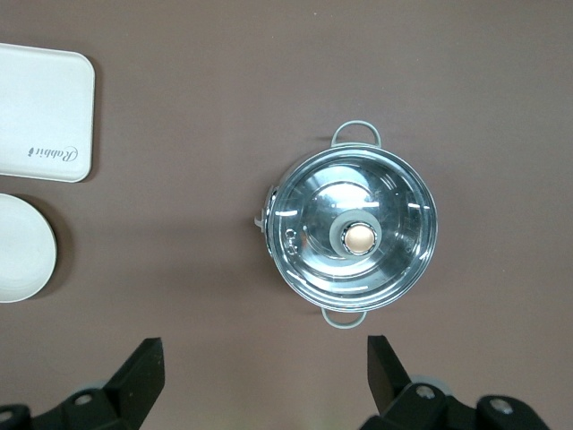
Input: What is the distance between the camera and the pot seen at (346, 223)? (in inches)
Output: Maybe 18.0 inches.
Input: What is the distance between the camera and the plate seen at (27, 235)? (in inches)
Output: Maybe 24.2 inches.
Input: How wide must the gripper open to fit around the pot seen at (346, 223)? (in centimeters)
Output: Close to 24.5 centimeters.
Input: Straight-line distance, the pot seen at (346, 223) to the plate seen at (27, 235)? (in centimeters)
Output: approx 56.8 centimeters
